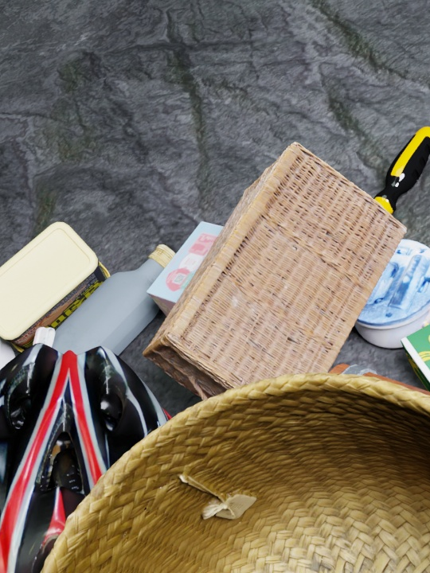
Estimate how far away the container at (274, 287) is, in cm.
57.4
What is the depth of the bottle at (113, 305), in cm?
76.0
